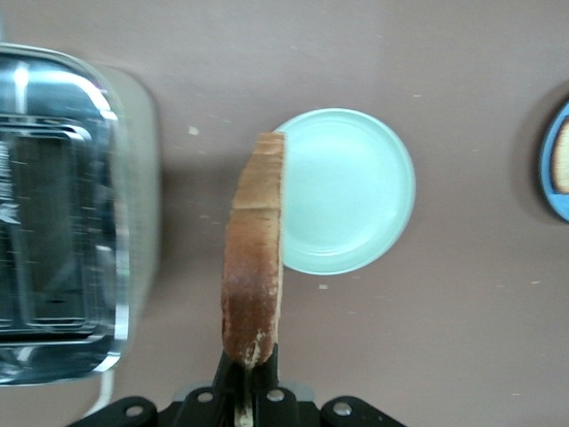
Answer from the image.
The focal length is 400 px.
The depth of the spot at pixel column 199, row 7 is 41.5 cm.
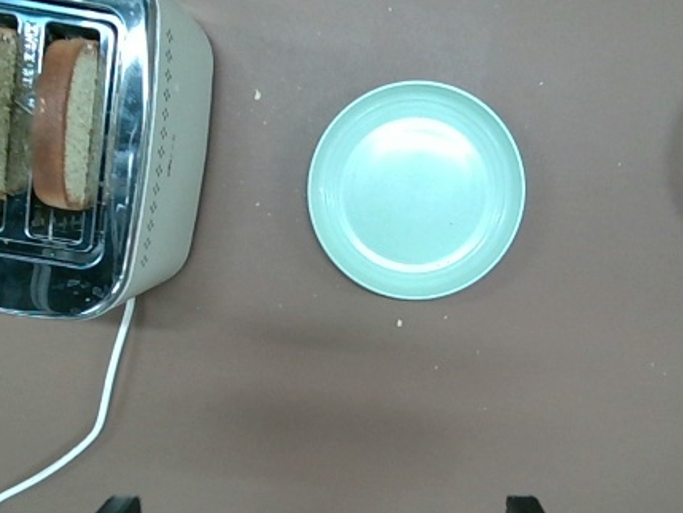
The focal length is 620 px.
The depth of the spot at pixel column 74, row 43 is 38.5 cm.
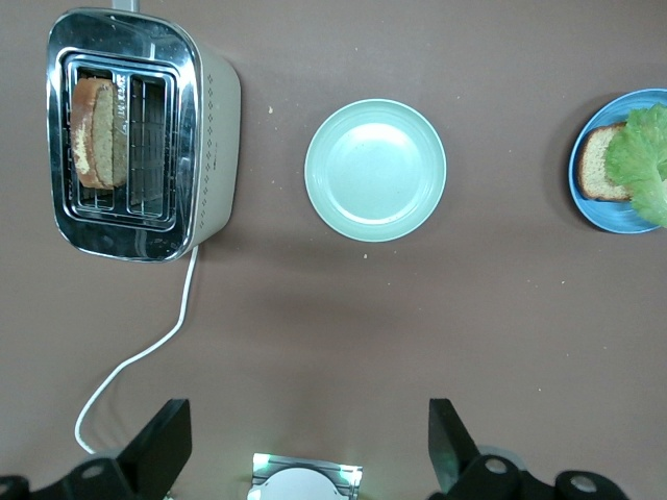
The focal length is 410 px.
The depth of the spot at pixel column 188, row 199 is 42.6 cm.
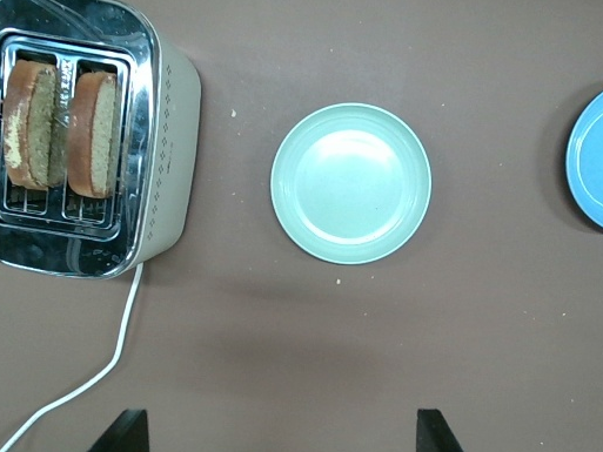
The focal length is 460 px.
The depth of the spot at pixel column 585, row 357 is 61.3 cm.
